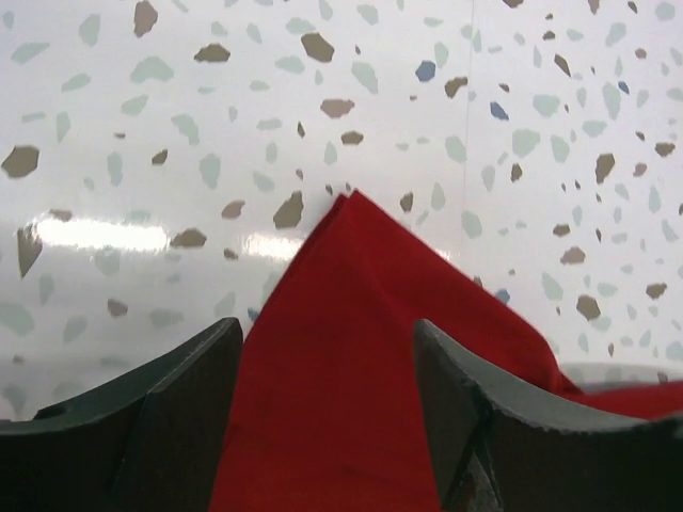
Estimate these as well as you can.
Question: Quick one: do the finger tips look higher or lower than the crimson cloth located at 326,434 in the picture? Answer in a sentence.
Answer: The finger tips are higher in the picture.

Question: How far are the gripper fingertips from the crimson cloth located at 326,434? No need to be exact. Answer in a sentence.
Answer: Distance from the claw tips to the crimson cloth located at 326,434 is estimated at 12 centimetres.

